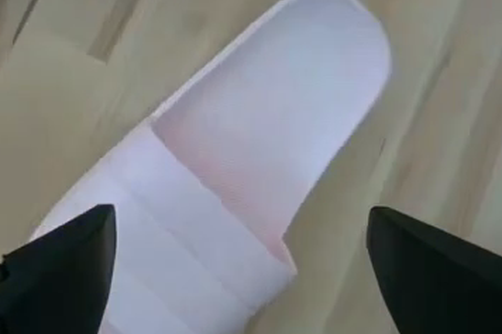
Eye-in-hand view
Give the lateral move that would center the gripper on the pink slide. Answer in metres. right 0.021 metres
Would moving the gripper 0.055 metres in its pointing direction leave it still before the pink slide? yep
